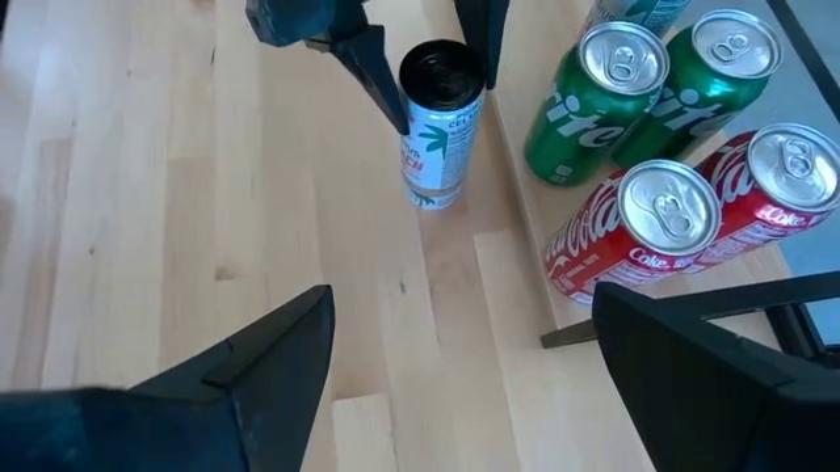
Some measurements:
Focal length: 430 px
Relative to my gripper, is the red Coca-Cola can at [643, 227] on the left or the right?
Right.

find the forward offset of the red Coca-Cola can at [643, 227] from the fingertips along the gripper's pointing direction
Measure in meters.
0.114 meters.

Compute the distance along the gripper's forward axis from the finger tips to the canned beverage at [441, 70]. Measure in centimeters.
19.1 centimeters.

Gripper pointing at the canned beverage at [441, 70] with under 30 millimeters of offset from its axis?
No.

